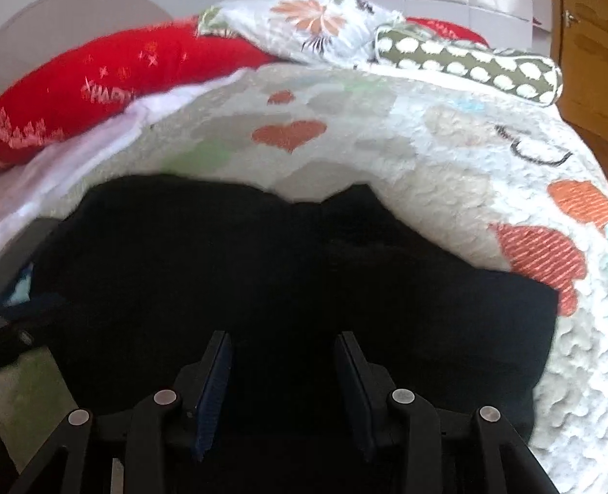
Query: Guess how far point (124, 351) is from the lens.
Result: approx. 0.140 m
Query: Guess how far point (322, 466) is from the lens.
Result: approx. 0.100 m
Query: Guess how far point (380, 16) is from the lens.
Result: approx. 0.629 m
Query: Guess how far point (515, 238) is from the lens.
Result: approx. 0.187 m
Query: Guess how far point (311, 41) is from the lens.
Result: approx. 0.534 m
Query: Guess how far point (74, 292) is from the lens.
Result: approx. 0.167 m
